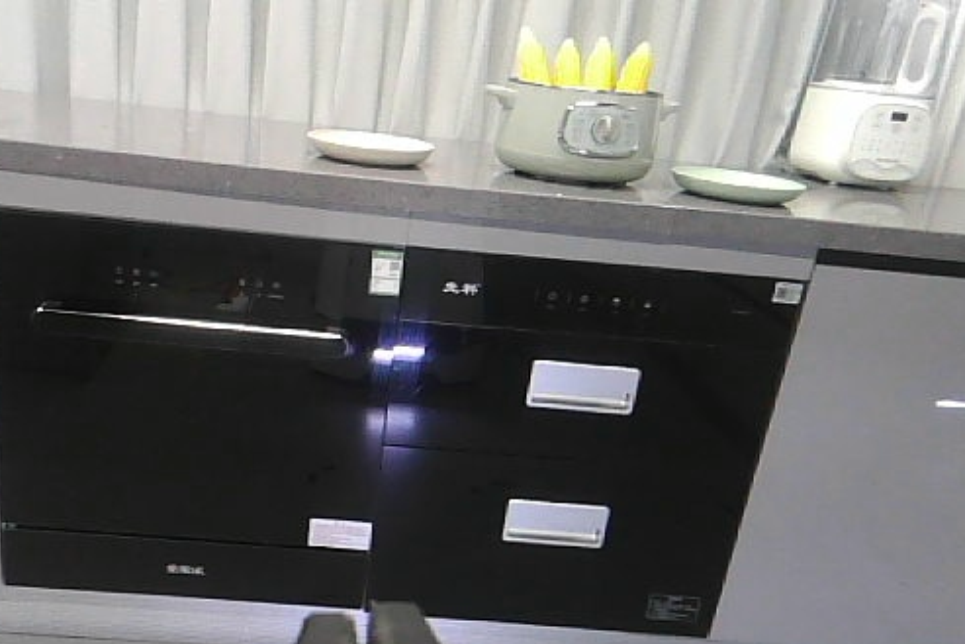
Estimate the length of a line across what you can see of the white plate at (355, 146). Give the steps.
Physical size ≈ 17.0 cm
Opposite edges: (311, 140), (425, 156)
Size in the image = √((425 − 311)² + (156 − 140)²) = 115 px
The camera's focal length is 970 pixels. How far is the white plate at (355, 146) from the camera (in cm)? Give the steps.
Distance = focal length × physical size / size in the image = 970 × 17.0 / 115 = 143.4 cm
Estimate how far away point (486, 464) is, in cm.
151.3
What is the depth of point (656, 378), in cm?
146.1
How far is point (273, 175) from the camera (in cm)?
132.5
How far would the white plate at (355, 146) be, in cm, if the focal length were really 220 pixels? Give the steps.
Distance = focal length × physical size / size in the image = 220 × 17.0 / 115 = 32.5 cm
